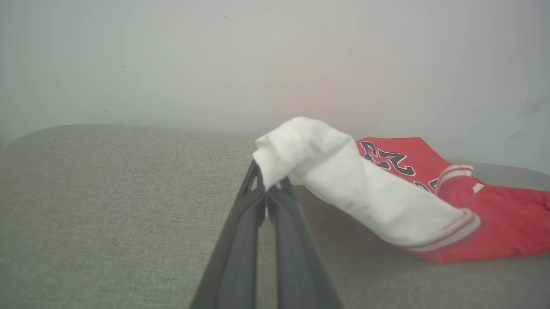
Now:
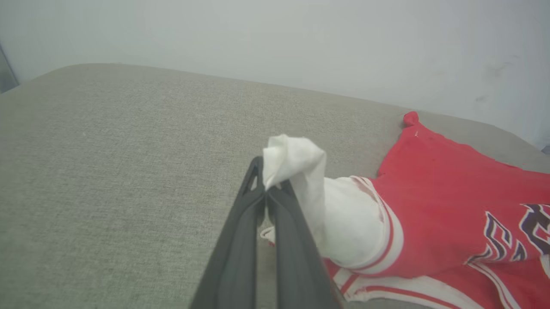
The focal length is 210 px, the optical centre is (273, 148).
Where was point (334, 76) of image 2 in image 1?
[360, 120]
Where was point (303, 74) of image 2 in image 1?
[324, 118]
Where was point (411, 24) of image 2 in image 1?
[451, 60]
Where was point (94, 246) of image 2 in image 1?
out of view
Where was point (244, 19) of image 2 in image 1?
[255, 61]
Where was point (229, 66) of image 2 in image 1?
[236, 113]
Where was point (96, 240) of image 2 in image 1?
out of view
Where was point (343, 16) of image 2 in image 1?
[373, 55]
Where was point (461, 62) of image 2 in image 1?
[503, 99]
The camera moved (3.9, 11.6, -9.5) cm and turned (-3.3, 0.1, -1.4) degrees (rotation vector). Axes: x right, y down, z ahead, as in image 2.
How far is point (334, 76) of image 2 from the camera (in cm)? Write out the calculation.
Same point in image 1: (360, 120)
Lens distortion: small
Corrected for the turn = (360, 120) rotated by (3.3, -0.1, 1.4) degrees = (361, 110)
Parallax in y = 110 − 76 = 34 px
Pixels from centre = 110 − 148 = -38 px
Depth = (focal length × move down − pixels from centre × move ahead) ÷ parallax = (210 × 11.6 − (-38) × (-9.5)) ÷ 34 = (2436 − 361) ÷ 34 = 2075 ÷ 34 = 61.0 cm
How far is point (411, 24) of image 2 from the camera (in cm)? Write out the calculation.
Same point in image 1: (451, 60)
Lens distortion: too large to triangulate
Depth ≈ 53.2 cm
